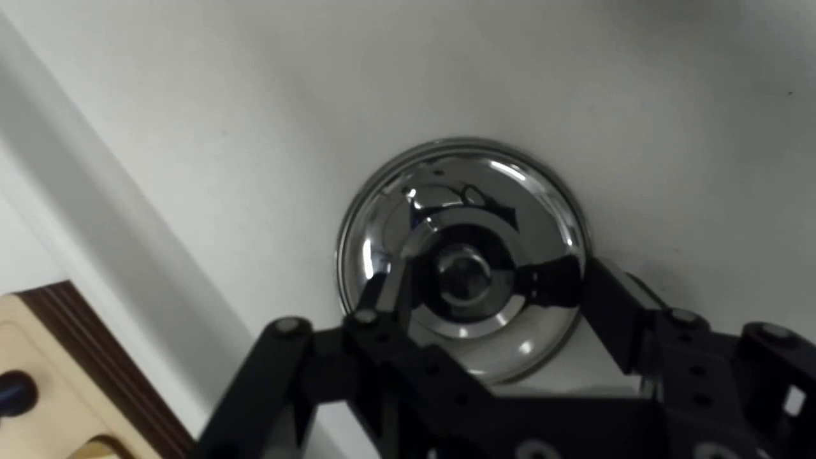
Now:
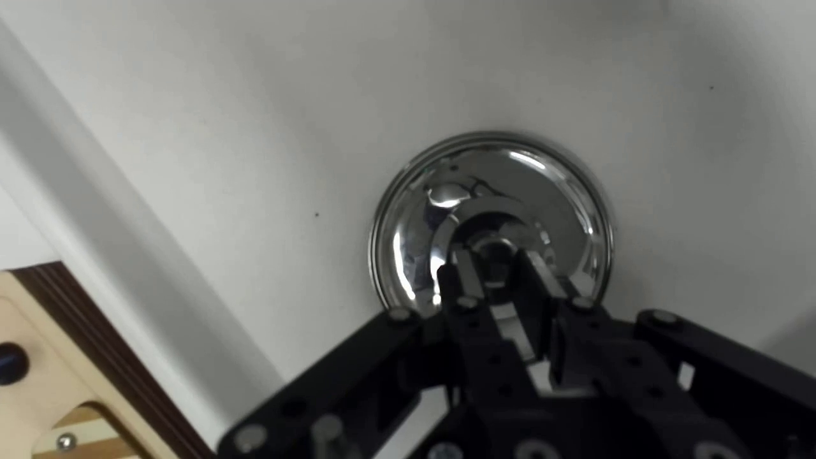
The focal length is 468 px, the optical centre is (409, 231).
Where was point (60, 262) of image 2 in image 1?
[69, 282]
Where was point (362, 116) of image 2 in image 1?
[393, 128]
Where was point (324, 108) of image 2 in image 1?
[352, 119]
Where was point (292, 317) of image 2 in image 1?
hidden
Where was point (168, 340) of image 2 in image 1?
[184, 370]
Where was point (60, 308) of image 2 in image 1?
[70, 333]
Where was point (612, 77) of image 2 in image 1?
[672, 85]
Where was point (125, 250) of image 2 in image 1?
[139, 271]
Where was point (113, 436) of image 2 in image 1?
out of view
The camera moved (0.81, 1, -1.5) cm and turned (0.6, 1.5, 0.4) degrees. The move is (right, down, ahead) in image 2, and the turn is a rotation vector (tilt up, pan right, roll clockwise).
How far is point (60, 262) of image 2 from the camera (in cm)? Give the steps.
In image 1: (69, 282)
Lens distortion: small
Without the rotation = (69, 282) rotated by (-0.6, -1.5, -0.4) degrees = (50, 290)
Shift in y = 290 - 262 = 28 px
Pixels from centre = 290 - 231 = 59 px
Depth = (focal length * move down - pixels from centre * move ahead) / shift = (468 * 1 - 59 * (-1.5)) / 28 = (468 - (-88.5)) / 28 = 556.5 / 28 = 19.9 cm
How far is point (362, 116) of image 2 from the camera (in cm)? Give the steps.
In image 1: (393, 128)
Lens distortion: small
Without the rotation = (393, 128) rotated by (-0.6, -1.5, -0.4) degrees = (380, 133)
Shift in x = 380 - 362 = 18 px
Pixels from centre = 380 - 409 = -29 px
Depth = (focal length * move right - pixels from centre * move ahead) / shift = (468 * 0.81 - (-29) * (-1.5)) / 18 = (379.08 - 43.5) / 18 = 335.58 / 18 = 18.6 cm
